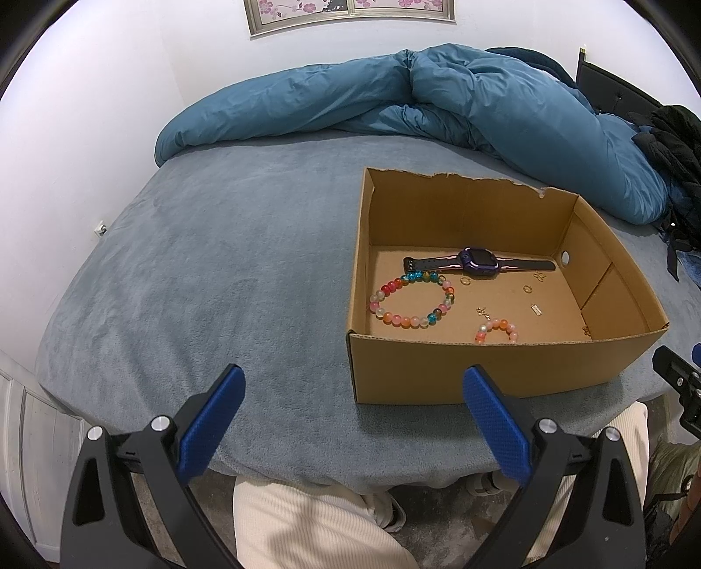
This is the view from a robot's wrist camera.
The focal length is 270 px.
Identify whichever of the rumpled teal duvet at (438,96) and the cardboard box at (438,370) lies farther from the camera.
=> the rumpled teal duvet
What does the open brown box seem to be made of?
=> It seems to be made of cardboard.
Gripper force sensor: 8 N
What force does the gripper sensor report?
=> The gripper force sensor reports 8 N.
how far between the spot at pixel (399,363) and the bed at (218,272)
I need it in cm.
=> approximately 28.3 centimetres
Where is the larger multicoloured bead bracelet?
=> Inside the open box
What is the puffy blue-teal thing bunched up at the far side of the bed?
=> A duvet
Give the depth of the purple smartwatch at (479,262) relative to the camera. I need it in cm.
=> approximately 29.8 centimetres
